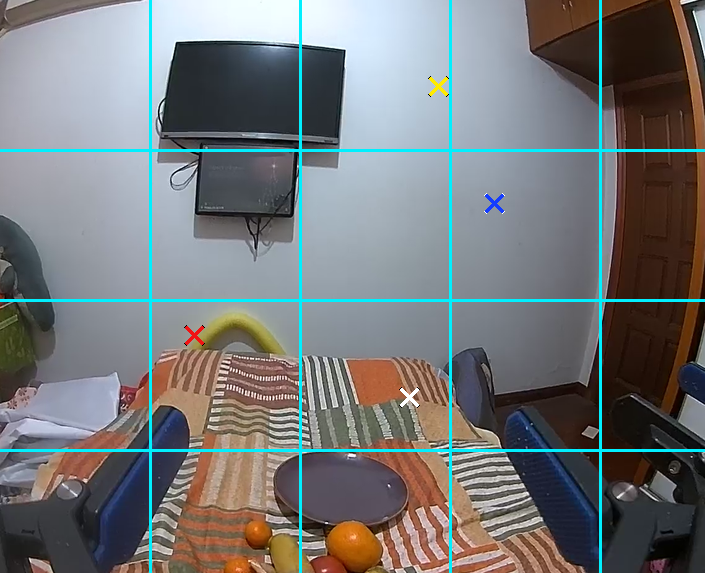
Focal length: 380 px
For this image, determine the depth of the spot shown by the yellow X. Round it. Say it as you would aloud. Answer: One hundred sixty-one centimetres.
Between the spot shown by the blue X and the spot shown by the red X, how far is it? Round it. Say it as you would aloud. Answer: One hundred fifty-four centimetres.
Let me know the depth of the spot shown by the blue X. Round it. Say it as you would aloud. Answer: One hundred seventy-eight centimetres.
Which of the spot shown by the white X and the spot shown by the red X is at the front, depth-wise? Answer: The spot shown by the white X.
